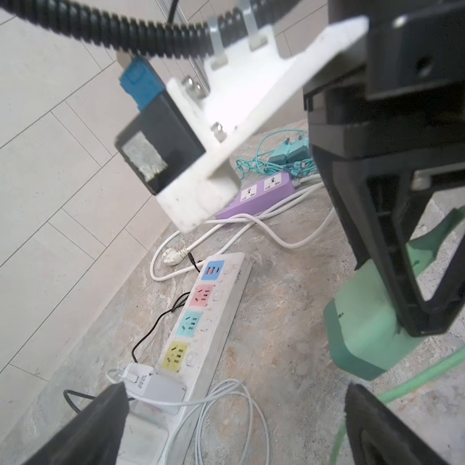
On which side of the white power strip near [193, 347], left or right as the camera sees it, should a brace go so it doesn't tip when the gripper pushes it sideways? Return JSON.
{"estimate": "left"}
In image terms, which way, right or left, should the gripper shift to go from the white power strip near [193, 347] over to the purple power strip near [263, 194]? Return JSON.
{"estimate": "right"}
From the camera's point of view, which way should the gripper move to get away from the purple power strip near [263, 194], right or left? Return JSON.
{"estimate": "left"}
